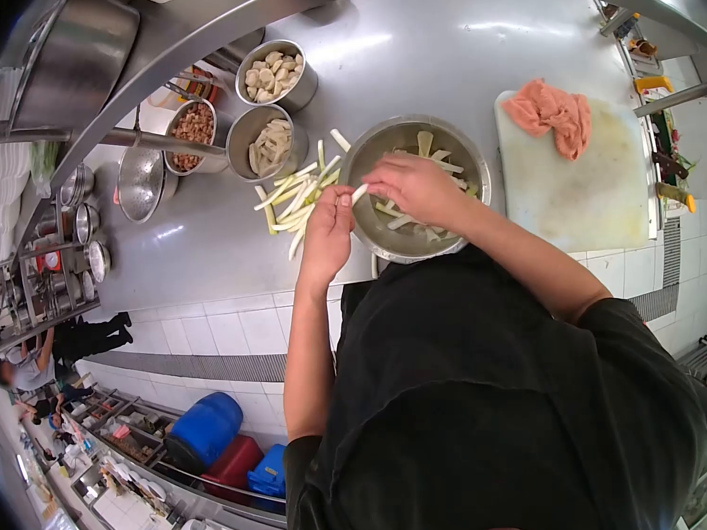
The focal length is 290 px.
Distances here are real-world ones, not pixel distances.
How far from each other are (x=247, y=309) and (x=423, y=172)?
1675 mm

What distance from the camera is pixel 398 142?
0.531 meters

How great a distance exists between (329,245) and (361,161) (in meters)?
0.254

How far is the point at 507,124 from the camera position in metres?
0.460

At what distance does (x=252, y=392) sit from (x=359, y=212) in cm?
179.4

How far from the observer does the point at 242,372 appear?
1.887 m

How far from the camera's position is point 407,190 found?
342 millimetres

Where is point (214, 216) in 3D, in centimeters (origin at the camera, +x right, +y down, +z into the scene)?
(-51.9, -17.9, 98.1)

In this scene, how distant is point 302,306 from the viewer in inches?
14.91

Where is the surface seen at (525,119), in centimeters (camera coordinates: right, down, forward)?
(31.8, -28.2, 43.1)

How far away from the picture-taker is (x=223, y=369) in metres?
1.948

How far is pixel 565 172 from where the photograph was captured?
0.449 meters

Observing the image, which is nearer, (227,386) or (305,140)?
(305,140)

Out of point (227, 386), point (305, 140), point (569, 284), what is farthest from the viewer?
point (227, 386)

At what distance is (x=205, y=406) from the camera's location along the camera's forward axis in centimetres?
168.0

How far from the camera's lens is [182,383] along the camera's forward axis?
6.781ft

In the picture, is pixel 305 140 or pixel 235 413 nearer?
pixel 305 140

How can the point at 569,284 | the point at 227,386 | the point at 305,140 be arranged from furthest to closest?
the point at 227,386 > the point at 305,140 > the point at 569,284

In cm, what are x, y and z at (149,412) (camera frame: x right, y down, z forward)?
(-217.3, 147.6, 216.6)

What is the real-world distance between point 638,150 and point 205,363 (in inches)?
104.46

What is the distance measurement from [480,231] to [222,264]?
1.408 metres

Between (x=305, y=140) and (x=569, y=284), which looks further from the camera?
(x=305, y=140)

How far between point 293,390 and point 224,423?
187.0 cm
